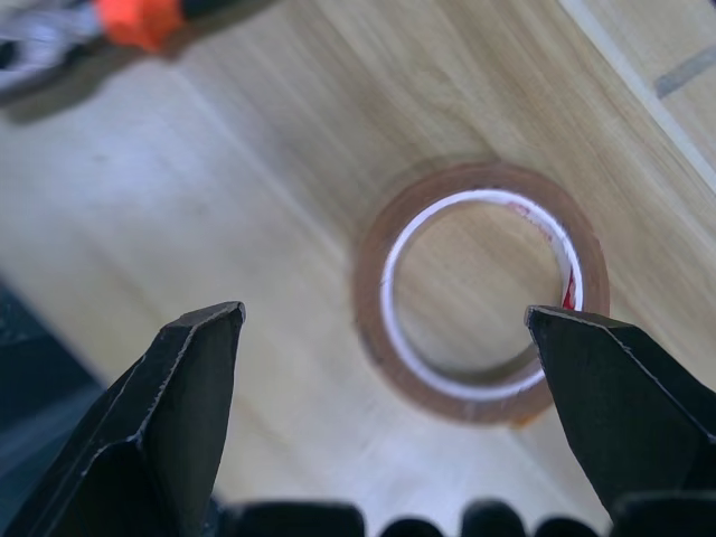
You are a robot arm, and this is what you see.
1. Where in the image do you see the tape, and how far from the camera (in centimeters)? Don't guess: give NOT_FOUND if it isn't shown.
(375, 293), 17.4 cm
